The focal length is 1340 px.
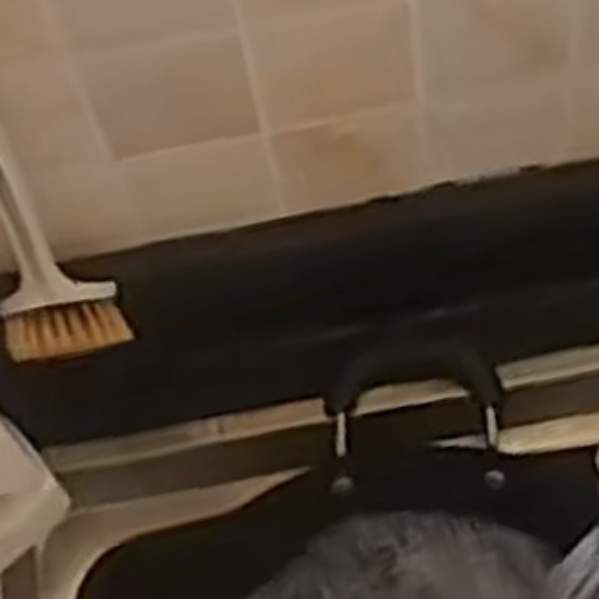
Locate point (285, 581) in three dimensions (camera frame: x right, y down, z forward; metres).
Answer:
(-0.008, 0.162, 0.762)

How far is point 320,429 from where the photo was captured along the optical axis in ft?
2.486

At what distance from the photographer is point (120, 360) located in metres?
0.754

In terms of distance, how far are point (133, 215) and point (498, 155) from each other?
18.8cm

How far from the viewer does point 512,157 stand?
697 mm

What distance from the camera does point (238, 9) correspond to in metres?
0.568

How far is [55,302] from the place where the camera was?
64.4cm

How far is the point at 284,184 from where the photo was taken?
67.8 centimetres

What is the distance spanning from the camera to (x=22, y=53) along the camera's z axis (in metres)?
0.575

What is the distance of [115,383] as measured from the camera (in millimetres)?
756

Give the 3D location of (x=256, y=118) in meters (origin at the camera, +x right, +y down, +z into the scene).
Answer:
(-0.019, -0.084, 0.635)

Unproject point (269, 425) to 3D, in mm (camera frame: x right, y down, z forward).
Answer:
(-17, 72, 763)

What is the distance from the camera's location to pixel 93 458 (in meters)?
0.765
